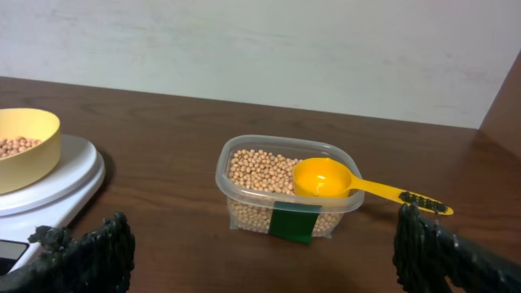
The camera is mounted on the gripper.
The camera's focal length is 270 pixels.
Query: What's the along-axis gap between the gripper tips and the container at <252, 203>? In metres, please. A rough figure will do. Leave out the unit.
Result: 0.14
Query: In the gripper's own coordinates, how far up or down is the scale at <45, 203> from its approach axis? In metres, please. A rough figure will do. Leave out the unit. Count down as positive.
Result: 0.09
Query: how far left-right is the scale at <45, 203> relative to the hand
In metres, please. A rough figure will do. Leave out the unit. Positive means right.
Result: -0.22
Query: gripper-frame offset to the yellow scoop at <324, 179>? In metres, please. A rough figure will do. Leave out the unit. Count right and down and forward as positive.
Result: 0.07, 0.09, 0.19
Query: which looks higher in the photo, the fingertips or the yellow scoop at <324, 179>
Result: The yellow scoop at <324, 179>
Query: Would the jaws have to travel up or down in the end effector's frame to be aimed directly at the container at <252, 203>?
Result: down
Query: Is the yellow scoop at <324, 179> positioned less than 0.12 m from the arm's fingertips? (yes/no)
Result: No
